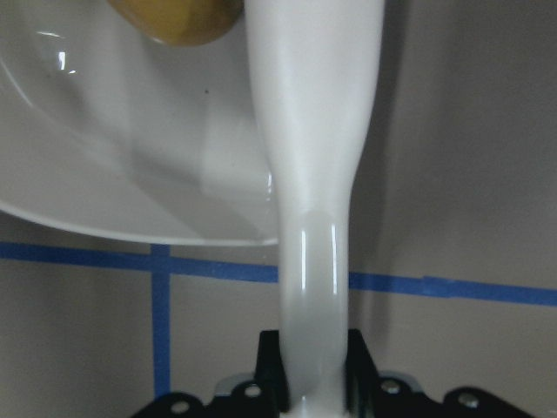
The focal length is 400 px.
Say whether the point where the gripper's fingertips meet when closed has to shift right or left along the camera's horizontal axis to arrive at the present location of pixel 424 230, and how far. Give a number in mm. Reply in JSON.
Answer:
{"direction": "right", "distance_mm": 59}

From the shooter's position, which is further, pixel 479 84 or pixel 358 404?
pixel 479 84

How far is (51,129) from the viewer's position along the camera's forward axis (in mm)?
194

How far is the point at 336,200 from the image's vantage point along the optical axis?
129 millimetres

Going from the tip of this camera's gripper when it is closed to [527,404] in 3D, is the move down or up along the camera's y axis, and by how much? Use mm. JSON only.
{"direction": "down", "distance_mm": 56}

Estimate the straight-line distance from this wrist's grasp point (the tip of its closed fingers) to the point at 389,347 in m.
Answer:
0.08

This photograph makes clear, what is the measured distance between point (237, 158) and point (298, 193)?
0.241ft

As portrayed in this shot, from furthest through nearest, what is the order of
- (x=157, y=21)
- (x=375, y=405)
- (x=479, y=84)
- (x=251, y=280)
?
1. (x=251, y=280)
2. (x=479, y=84)
3. (x=157, y=21)
4. (x=375, y=405)

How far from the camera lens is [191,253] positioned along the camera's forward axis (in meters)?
0.21

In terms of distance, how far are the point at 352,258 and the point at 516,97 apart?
105mm

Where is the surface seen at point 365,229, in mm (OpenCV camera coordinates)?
(41, 12, 202)

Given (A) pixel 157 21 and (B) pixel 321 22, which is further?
(A) pixel 157 21

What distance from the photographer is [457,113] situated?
18.1cm

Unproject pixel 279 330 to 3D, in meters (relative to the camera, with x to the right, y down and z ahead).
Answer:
(-0.001, 0.042, 0.138)

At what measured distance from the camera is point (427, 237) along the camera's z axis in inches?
7.96

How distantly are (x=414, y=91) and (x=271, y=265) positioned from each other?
0.11m

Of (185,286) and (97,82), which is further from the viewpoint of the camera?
(185,286)

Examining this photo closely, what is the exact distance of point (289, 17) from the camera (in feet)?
0.38

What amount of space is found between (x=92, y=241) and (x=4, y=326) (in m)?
0.08

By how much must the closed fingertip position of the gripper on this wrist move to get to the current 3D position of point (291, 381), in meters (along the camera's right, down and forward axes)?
(-0.008, -0.002, -0.028)

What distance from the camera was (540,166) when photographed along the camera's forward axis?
0.615ft

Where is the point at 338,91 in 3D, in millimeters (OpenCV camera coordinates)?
(17, -35, 124)

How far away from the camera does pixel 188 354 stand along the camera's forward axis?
0.23 meters

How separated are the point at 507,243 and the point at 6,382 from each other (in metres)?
0.30

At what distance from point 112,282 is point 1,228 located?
0.210 feet

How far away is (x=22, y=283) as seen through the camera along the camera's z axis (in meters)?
0.22

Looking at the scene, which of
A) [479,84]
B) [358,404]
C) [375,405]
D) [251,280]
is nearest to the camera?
[375,405]
